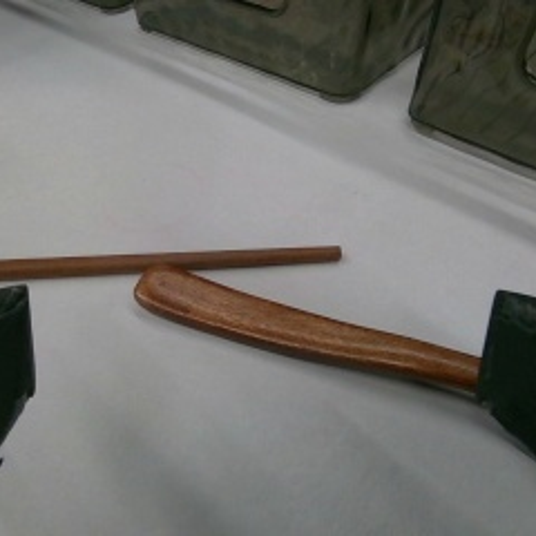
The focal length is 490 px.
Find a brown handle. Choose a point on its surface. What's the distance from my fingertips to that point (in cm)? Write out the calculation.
Where the fingertips would meet: at (243, 296), depth ≈ 11.2 cm
Brown handle: at (280, 329), depth ≈ 13.7 cm
Ahead = object depth − fingertip depth = 13.7 − 11.2 = 2.5 cm
Right of the fingertips ≈ 1.2 cm
Down from the fingertips ≈ 1.1 cm
Distance = √(ahead² + right² + down²) = √(2.5² + 1.2² + 1.1²) = 3.0 cm
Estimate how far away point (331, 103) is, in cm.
21.5
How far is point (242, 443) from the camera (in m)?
0.12
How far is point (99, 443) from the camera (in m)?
0.13
